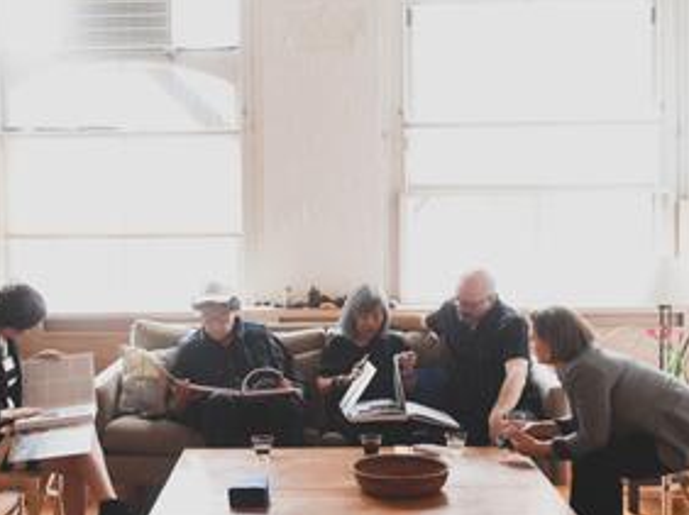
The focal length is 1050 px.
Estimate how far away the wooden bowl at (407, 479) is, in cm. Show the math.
Edge pixels: (355, 476), (448, 476)
Physical size ≈ 35.1 cm
Apparent size = 448 − 355 = 93 px
Distance from the camera = focal length × physical size ÷ apparent size = 1050 × 35.1 ÷ 93 = 396.3 cm
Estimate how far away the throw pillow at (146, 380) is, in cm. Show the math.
Edge pixels: (142, 348), (142, 415)
Physical size ≈ 35.0 cm
Apparent size = 415 − 348 = 67 px
Distance from the camera = focal length × physical size ÷ apparent size = 1050 × 35.0 ÷ 67 = 548.5 cm
